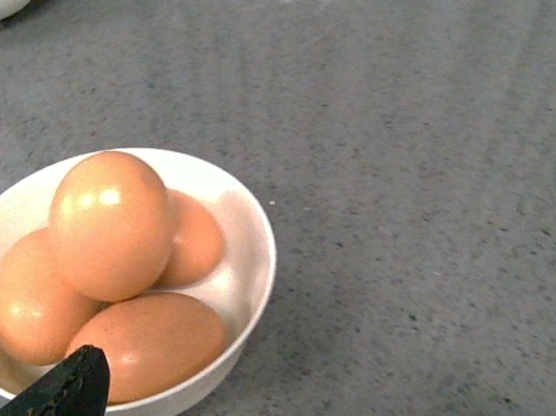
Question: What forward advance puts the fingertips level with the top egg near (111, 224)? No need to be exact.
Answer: 8 cm

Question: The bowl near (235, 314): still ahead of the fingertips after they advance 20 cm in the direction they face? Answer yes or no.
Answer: No

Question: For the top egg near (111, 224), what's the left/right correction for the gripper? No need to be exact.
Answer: 6 cm to the left

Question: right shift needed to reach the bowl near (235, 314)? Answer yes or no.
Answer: No

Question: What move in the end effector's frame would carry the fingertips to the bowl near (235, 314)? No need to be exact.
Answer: 3 cm to the left, then 7 cm down, then 11 cm forward

